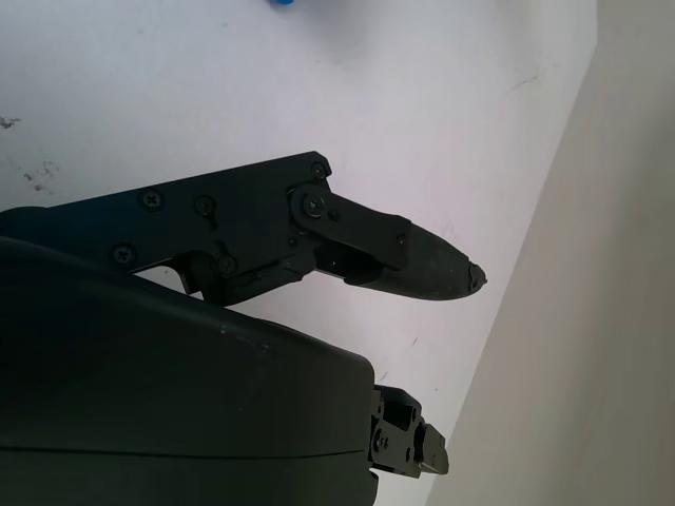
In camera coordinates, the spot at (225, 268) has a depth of 3.0 inches.
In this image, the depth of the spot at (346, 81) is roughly 10.4 inches.
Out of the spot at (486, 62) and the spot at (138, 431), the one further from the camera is the spot at (486, 62).
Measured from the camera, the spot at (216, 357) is 2.6 inches away.
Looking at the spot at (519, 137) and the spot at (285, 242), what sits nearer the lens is the spot at (285, 242).
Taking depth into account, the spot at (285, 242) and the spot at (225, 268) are 0.5 inches apart.
